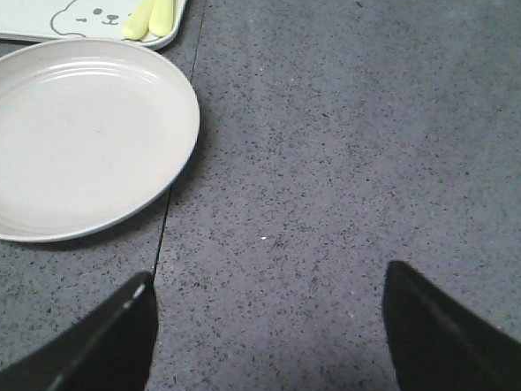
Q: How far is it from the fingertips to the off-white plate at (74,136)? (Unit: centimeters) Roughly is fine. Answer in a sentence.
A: The distance from the fingertips to the off-white plate at (74,136) is 29 centimeters.
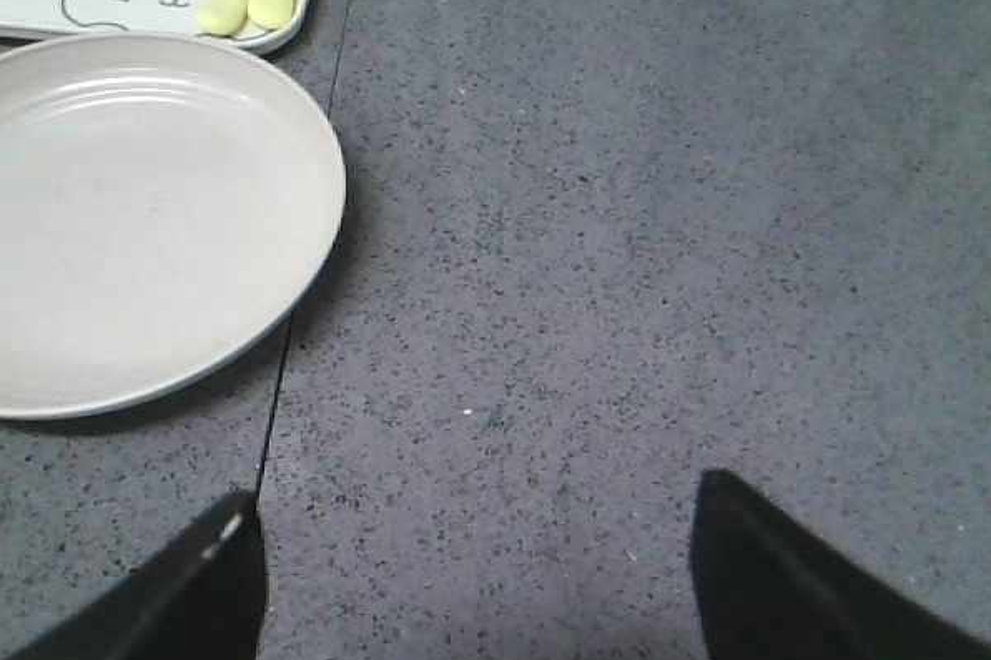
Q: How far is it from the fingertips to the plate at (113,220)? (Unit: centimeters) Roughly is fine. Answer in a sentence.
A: The distance from the fingertips to the plate at (113,220) is 29 centimeters.
